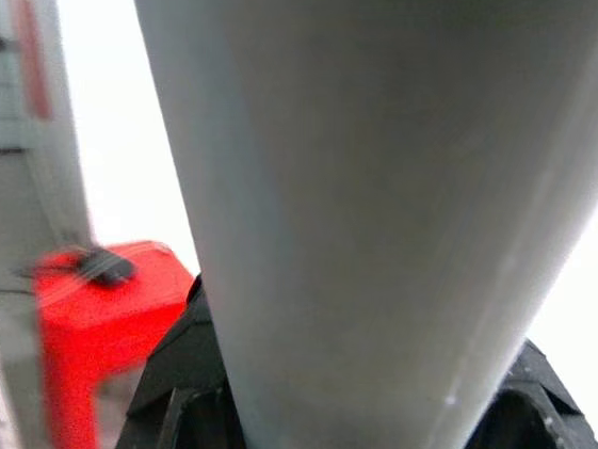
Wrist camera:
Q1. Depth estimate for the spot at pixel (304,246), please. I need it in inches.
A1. 2.6

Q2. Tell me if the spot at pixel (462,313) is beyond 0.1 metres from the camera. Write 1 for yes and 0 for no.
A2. 0

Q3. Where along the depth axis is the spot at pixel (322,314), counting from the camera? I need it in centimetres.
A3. 7.3

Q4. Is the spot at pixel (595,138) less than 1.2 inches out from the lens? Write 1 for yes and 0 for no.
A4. 0

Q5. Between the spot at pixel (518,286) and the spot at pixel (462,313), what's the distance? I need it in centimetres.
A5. 1.0

